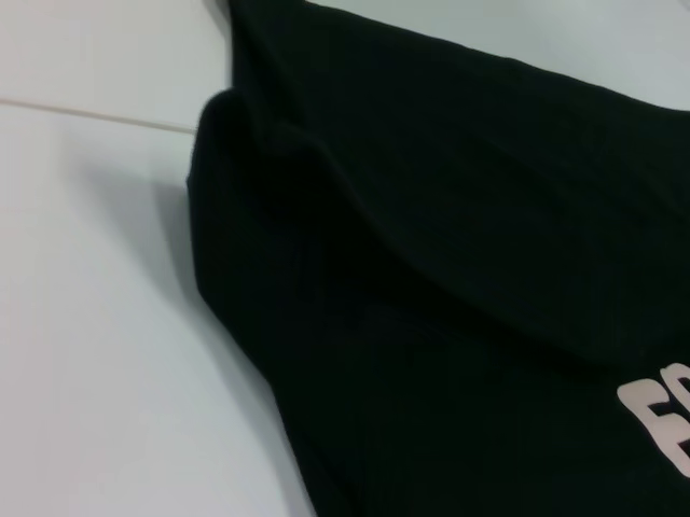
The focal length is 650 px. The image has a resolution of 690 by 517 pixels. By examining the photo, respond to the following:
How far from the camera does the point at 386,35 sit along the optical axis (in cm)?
46.9

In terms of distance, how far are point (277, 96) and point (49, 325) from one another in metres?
0.192

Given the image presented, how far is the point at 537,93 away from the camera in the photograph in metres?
0.510

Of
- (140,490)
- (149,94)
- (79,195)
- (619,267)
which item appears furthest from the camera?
(619,267)

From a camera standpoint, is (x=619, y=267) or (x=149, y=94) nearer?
(x=149, y=94)

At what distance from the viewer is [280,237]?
10.81 inches

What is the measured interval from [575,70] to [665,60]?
23.3 cm

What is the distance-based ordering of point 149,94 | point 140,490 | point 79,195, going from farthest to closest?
point 149,94
point 79,195
point 140,490

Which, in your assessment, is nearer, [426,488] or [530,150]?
[426,488]

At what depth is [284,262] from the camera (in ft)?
0.879

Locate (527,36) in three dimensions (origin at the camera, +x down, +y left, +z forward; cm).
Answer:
(-20.9, -17.4, 60.9)

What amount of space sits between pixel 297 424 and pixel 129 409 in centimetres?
5.5

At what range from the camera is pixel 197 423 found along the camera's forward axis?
212mm

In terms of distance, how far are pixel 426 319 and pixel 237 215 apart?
0.300 feet

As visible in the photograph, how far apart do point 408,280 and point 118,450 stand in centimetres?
14.1

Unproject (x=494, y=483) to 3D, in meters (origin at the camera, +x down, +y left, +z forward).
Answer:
(0.078, -0.055, 0.234)

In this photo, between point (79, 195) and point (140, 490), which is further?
point (79, 195)

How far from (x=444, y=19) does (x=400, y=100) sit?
0.569ft

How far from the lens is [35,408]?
19.6 centimetres

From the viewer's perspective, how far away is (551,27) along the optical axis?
2.158 ft

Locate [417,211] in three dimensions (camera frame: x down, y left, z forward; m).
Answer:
(-0.027, -0.042, 0.342)

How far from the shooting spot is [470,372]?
0.271 metres

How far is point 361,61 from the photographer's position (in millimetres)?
428
